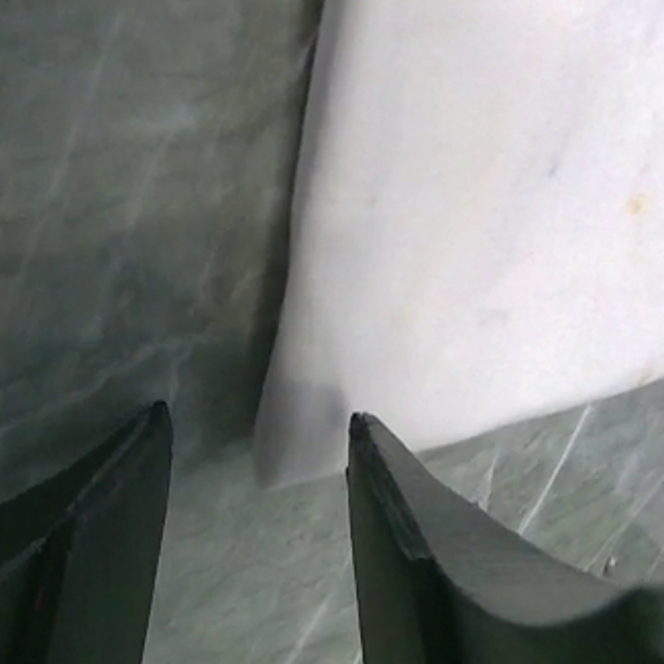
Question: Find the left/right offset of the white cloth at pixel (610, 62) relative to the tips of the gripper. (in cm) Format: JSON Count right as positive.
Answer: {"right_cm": 7.5}

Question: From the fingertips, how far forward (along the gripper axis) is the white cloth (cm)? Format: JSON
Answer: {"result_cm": 7.5}

